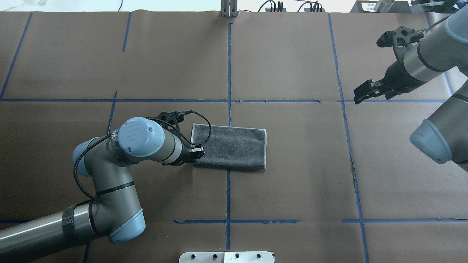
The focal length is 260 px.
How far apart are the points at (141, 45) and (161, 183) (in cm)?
53.8
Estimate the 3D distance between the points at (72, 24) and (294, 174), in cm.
102.6
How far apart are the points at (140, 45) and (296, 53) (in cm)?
59.6
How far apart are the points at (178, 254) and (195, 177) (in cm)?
22.0
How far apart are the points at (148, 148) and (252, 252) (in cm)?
43.7
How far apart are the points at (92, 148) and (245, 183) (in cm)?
44.4
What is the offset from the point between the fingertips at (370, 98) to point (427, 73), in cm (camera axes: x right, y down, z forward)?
0.1, -2.2, -20.5
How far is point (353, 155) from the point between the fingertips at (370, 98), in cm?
21.3
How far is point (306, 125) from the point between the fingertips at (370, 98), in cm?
22.2
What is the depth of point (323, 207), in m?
0.772
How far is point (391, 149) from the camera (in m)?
0.838
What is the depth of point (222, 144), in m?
0.831
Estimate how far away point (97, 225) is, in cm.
49.8
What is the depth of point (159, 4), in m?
1.193
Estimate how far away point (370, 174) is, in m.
0.811
